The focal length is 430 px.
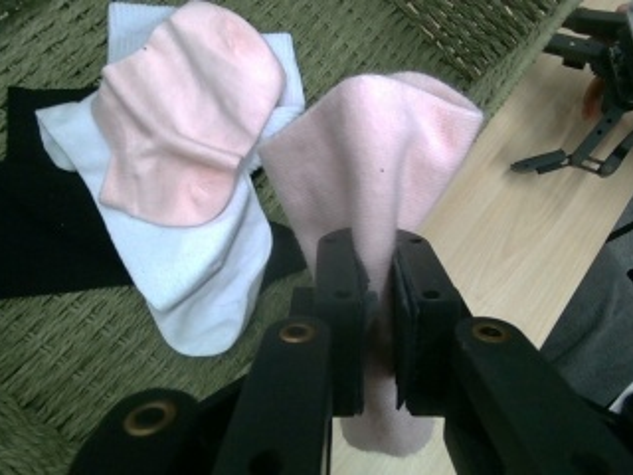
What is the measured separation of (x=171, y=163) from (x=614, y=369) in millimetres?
479

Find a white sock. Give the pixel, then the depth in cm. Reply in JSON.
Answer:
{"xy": [196, 268], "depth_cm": 23.4}

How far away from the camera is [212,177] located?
24.5 centimetres

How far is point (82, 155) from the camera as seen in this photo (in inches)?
9.49

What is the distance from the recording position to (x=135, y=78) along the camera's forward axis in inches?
8.84

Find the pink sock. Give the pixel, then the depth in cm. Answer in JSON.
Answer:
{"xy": [384, 169], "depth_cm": 9.4}

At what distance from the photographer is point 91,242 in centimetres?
23.7

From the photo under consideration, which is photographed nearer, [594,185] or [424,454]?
[424,454]

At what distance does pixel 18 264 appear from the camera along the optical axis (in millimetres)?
237

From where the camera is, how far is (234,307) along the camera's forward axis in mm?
253

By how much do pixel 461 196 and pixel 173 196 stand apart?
0.716 feet

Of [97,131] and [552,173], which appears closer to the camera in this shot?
[97,131]

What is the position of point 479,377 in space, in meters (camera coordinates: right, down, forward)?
(0.023, 0.020, 0.060)

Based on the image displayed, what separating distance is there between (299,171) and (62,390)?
8.32 inches

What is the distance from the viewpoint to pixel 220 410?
6.6cm

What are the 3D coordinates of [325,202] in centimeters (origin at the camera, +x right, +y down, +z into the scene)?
(0.3, -1.0, 12.0)

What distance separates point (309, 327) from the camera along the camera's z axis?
0.235ft

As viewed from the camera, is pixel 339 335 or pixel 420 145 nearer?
pixel 339 335

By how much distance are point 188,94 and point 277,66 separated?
7.5 cm
